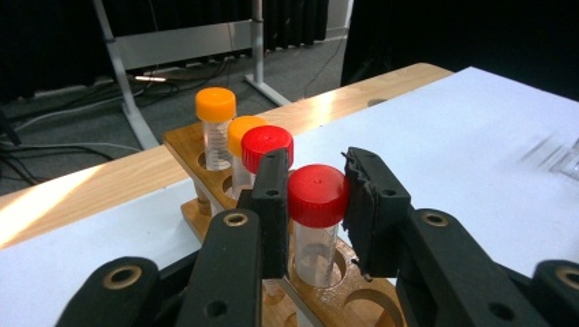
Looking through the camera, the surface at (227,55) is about 2.13 m away.
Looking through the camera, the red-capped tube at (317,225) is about 0.09 m away.
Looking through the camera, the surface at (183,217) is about 0.25 m away.
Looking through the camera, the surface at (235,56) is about 2.18 m away.
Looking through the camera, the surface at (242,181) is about 0.14 m away.
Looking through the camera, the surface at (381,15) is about 1.35 m away.
